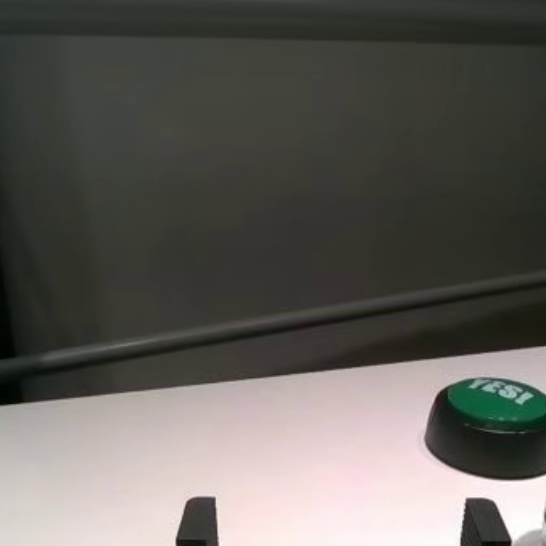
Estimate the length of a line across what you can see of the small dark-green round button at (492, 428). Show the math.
Real span: about 6.6 cm
Edge pixels: (481, 476), (504, 378)
Span in the image = sqrt((504 - 481)^2 + (476 - 378)^2) = 101 px
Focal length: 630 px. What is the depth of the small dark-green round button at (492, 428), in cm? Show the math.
Depth = focal length * real span / span in the image = 630 * 6.6 / 101 = 41.2 cm
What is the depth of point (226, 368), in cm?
104.2
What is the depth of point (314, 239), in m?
1.03
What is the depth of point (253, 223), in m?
0.98
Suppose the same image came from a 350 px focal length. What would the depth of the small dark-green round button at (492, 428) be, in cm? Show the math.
Depth = focal length * real span / span in the image = 350 * 6.6 / 101 = 22.9 cm
